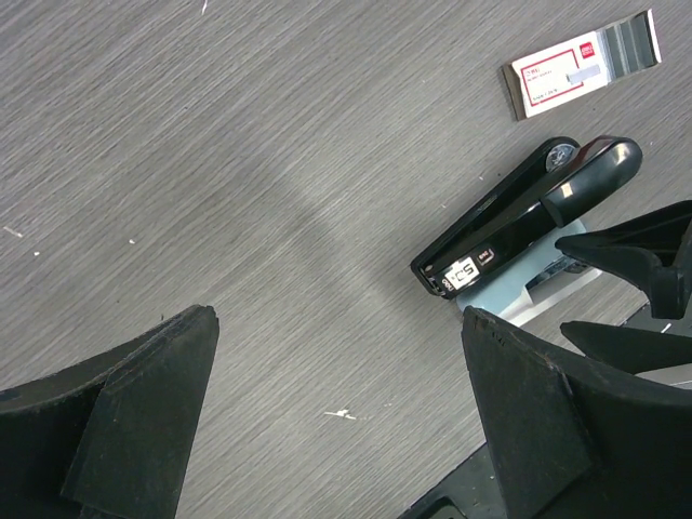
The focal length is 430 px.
**What distance is the spot at (x=55, y=437) from the camera at (inches)? Reply in plain English.**
It's 2.6in away.

**Would the spot at (x=85, y=321) be more than 20in from the camera in this shot? Return a boolean.**
false

**what depth is the spot at (x=270, y=422) at
Report lengths in inches. Reply in plain English.**
Roughly 11.9in.

**Estimate the camera's range to the spot at (x=481, y=200). Report lengths in inches. Reply in plain English.**
Looks like 11.9in.

